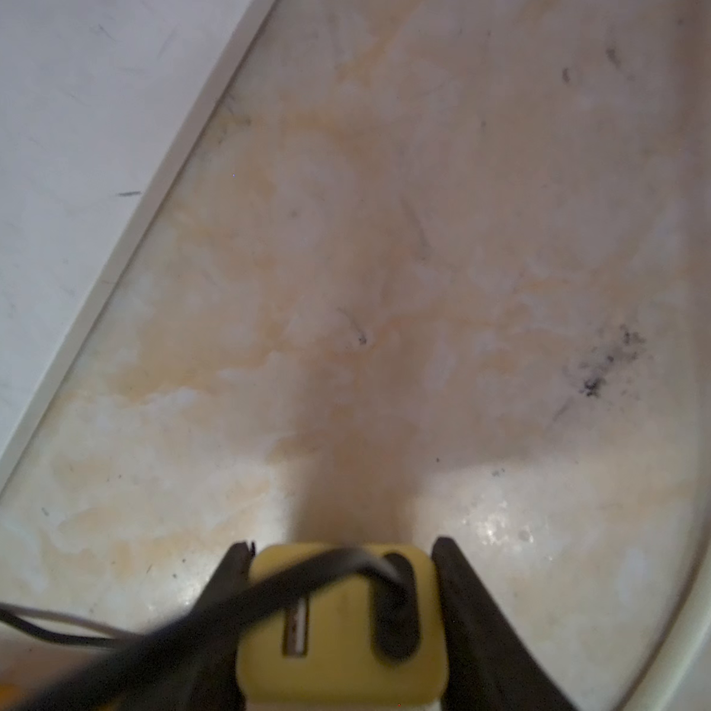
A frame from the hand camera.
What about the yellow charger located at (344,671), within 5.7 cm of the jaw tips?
yep
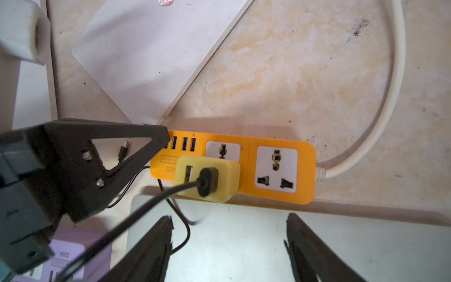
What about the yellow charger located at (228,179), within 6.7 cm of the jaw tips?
yep
